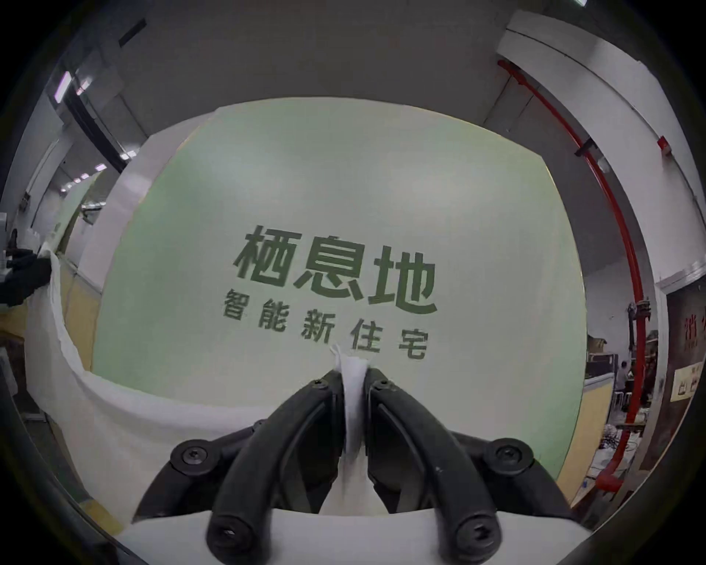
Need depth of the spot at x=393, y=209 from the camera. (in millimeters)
Estimated at 337 millimeters.

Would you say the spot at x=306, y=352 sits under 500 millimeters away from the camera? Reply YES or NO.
YES

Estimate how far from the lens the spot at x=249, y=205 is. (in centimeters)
Around 32.5 centimeters.

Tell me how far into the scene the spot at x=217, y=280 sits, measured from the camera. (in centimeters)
I'd say 28.3 centimeters.

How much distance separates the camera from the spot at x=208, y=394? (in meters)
Estimated at 0.231 meters.

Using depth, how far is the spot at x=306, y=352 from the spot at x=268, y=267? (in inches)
Roughly 5.3 inches in a straight line.

